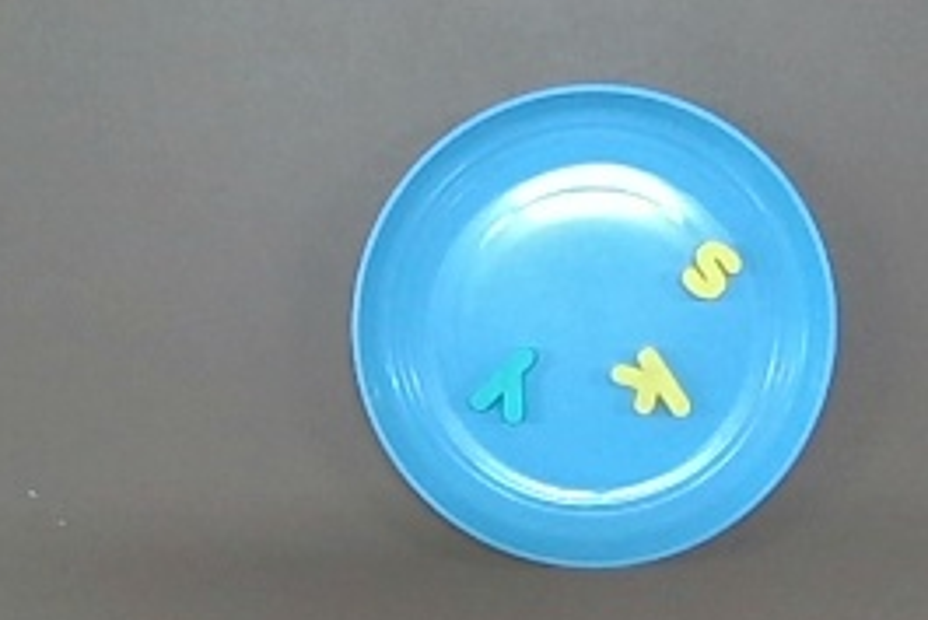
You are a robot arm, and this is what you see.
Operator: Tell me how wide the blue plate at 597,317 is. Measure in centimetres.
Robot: About 19.6 centimetres.
